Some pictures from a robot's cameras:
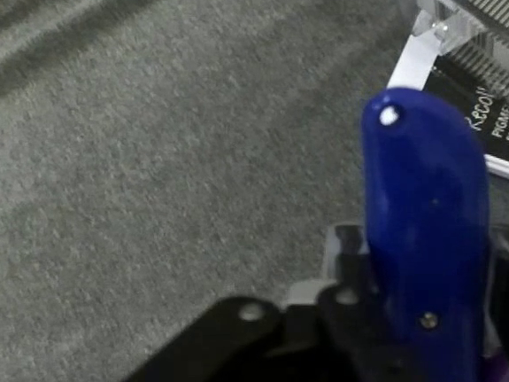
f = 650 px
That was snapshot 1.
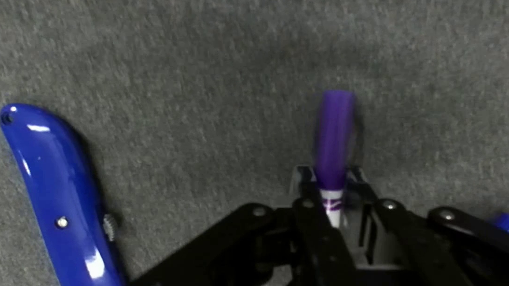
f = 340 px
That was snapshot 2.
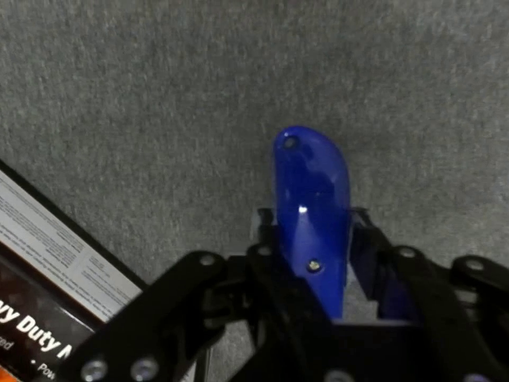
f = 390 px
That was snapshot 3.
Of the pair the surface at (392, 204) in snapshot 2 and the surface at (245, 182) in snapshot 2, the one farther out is the surface at (245, 182) in snapshot 2.
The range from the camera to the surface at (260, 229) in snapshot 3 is 15 cm.
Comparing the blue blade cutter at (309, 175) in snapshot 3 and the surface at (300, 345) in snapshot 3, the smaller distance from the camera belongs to the surface at (300, 345) in snapshot 3.
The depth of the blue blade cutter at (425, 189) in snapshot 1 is 14 cm.
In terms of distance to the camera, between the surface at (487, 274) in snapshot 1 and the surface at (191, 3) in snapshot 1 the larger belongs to the surface at (191, 3) in snapshot 1.
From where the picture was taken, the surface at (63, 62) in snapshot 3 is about 19 cm away.
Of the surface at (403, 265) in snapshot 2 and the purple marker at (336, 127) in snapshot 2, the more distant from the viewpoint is the purple marker at (336, 127) in snapshot 2.
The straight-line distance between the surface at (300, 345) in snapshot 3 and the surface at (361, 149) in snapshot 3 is 15 cm.
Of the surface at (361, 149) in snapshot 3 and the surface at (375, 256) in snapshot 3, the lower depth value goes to the surface at (375, 256) in snapshot 3.
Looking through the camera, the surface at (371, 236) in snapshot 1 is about 15 cm away.
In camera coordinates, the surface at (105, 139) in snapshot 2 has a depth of 17 cm.
